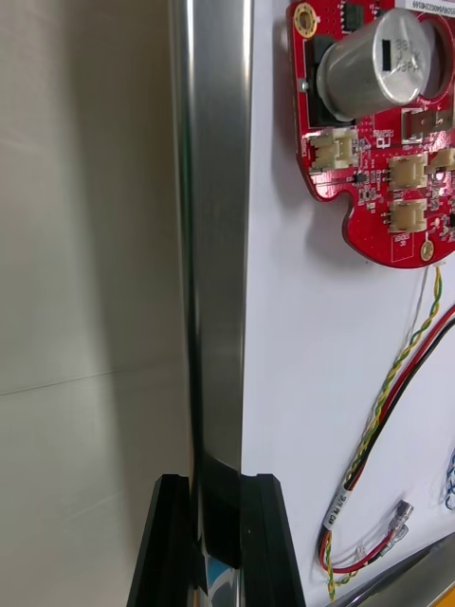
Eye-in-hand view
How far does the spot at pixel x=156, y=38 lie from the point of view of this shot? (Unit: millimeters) Approx. 93 millimeters.
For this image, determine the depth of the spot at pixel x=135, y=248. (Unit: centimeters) Approx. 11.1 centimeters.
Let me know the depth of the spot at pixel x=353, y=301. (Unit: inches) Approx. 6.2 inches.
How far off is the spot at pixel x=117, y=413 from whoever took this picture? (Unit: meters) Approx. 0.131 meters.
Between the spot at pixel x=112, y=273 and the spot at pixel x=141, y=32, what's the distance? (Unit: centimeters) Approx. 6.3 centimeters.
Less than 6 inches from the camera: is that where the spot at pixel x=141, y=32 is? Yes.
